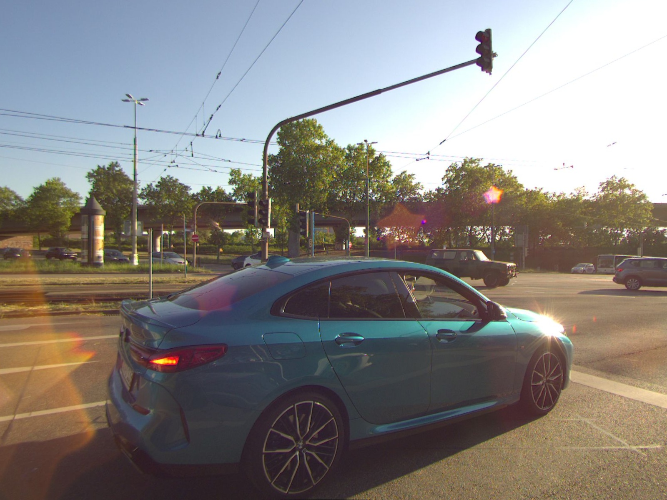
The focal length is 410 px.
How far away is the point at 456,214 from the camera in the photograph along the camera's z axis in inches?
2717

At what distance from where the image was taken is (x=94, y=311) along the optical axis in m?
9.79

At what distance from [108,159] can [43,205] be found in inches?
667

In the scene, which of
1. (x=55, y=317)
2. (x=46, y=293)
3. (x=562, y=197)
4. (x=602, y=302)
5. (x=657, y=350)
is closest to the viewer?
(x=657, y=350)

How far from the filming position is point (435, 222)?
7241cm

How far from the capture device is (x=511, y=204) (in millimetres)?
65936

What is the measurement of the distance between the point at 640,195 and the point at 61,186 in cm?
10963

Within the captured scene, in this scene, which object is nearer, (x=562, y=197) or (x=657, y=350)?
(x=657, y=350)

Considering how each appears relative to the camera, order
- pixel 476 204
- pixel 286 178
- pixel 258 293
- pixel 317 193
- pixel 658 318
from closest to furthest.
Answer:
1. pixel 258 293
2. pixel 658 318
3. pixel 286 178
4. pixel 317 193
5. pixel 476 204

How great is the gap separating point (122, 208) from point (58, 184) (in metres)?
11.9

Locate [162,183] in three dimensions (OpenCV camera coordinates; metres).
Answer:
(-30.50, -11.31, 73.03)

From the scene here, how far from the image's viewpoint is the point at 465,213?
68.2m

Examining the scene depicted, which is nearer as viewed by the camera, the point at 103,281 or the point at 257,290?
the point at 257,290

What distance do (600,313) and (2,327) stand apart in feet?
44.5

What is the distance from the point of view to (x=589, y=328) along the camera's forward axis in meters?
8.57

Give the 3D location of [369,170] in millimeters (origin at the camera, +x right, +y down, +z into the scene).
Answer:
(4818, -10197, 55095)

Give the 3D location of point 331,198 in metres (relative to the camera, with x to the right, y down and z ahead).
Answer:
(-0.33, -6.77, 55.94)

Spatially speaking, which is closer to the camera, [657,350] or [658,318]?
[657,350]

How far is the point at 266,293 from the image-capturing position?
2.61m

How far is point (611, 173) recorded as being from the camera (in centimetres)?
8016

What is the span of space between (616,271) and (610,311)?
1233 centimetres

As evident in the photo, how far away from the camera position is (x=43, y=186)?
71.9 m

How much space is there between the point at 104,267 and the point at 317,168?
87.3 feet
